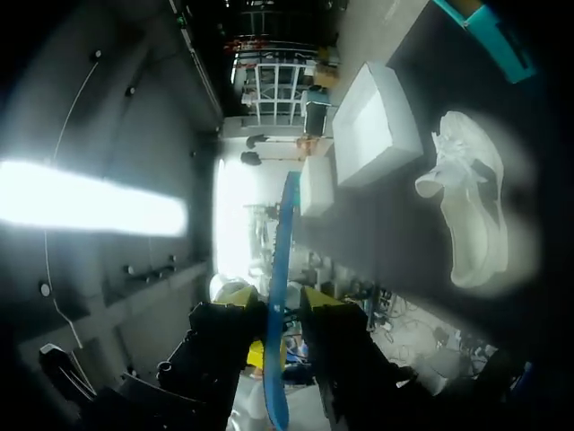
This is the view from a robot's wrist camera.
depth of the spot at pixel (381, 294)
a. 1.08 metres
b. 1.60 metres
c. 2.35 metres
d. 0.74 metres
b. 1.60 metres
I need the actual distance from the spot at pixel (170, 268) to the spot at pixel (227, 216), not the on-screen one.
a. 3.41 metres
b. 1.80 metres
b. 1.80 metres
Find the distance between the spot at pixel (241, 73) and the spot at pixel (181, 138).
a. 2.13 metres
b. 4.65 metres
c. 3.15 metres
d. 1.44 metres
a. 2.13 metres
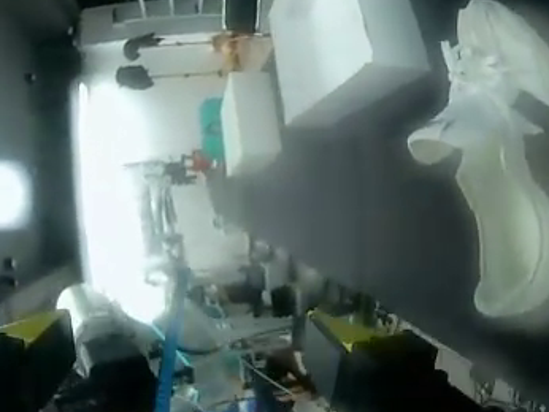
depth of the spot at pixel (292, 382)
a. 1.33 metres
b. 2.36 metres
b. 2.36 metres
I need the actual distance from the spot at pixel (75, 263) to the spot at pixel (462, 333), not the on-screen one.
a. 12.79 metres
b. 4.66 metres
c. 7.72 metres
b. 4.66 metres
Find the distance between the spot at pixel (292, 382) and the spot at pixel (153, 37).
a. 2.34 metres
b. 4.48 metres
b. 4.48 metres
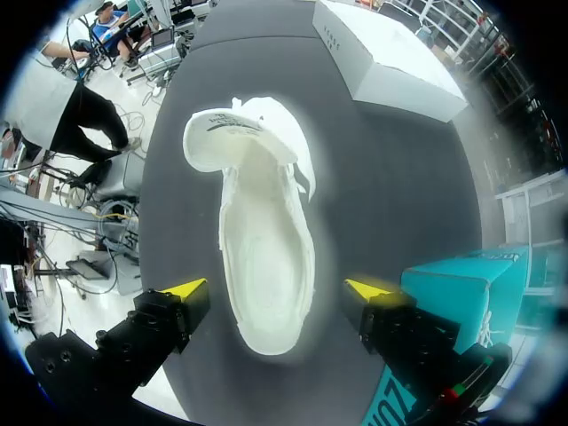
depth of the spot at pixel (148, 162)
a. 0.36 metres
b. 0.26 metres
b. 0.26 metres
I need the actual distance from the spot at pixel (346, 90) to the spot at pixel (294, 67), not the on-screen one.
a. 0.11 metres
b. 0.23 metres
a. 0.11 metres
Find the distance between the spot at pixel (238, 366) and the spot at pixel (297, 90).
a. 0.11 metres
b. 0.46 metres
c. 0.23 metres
b. 0.46 metres
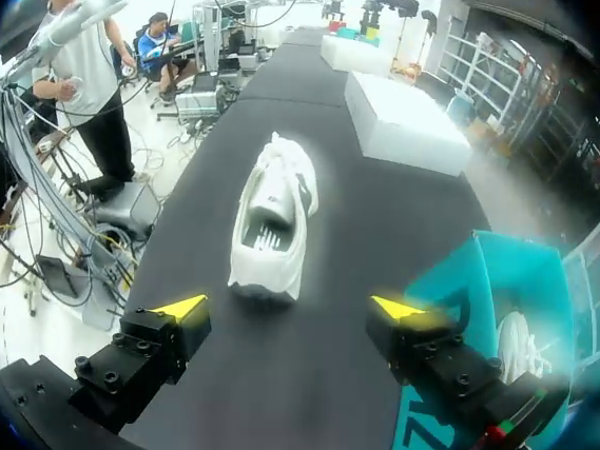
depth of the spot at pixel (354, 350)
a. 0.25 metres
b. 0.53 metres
a. 0.25 metres
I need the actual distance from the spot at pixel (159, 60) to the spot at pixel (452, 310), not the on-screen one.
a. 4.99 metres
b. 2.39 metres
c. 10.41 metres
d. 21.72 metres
b. 2.39 metres
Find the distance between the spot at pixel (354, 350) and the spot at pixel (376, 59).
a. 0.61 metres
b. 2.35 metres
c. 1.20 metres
c. 1.20 metres
